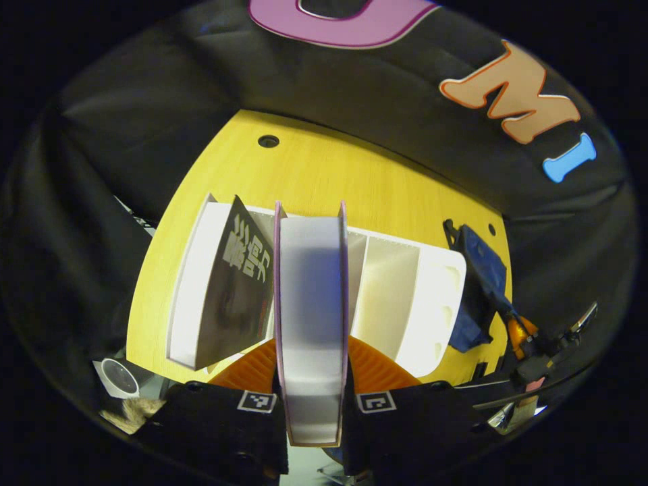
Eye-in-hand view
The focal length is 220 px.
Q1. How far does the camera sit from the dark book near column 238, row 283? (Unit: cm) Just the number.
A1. 19.0

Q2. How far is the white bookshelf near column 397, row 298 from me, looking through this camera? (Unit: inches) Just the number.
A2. 11.8

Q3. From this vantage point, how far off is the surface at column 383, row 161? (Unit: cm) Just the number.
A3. 58.6

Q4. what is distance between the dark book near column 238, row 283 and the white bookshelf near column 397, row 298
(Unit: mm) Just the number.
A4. 225

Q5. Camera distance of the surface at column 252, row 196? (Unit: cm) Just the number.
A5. 43.6

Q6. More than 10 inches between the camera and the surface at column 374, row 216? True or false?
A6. True.

